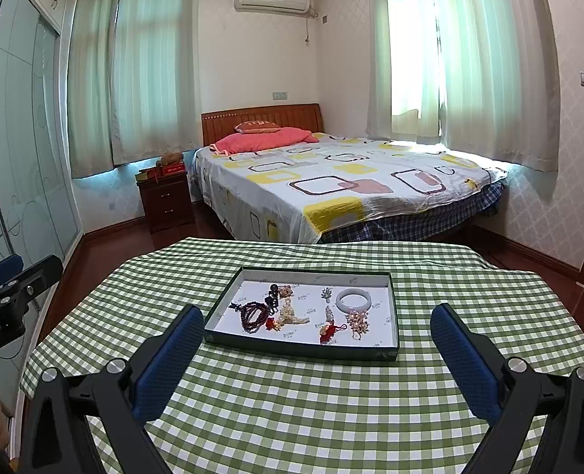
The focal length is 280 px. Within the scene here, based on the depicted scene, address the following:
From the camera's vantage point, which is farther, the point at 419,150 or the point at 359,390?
the point at 419,150

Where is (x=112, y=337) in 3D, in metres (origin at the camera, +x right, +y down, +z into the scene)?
(-0.380, 0.211, 0.464)

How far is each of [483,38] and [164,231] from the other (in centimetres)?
287.6

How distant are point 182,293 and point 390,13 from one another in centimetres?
241.3

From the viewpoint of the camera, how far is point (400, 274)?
584mm

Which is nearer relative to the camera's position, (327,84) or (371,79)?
(371,79)

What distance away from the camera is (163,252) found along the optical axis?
33.30 inches

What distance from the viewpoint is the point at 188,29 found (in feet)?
6.461

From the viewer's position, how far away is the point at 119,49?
1729mm

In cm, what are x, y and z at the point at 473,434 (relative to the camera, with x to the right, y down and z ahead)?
(22.7, 26.4, 23.3)

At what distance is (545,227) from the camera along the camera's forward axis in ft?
3.911

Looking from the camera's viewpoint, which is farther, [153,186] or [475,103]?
[153,186]

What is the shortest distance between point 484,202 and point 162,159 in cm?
249.7

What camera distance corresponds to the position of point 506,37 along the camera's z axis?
947 millimetres

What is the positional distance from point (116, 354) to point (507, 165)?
6.773ft

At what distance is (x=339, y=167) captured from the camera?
1.358m

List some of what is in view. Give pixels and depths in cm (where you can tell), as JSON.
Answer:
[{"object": "red tassel charm", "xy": [328, 331], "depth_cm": 46.6}, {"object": "white bangle", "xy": [354, 297]}, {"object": "green checked tablecloth", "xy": [318, 424], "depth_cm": 30.4}, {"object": "bed", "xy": [340, 183], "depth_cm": 108.0}, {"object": "shallow dark green tray", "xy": [300, 351], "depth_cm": 41.4}, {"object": "dark red bead string", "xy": [253, 315]}]

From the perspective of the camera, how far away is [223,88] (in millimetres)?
2500
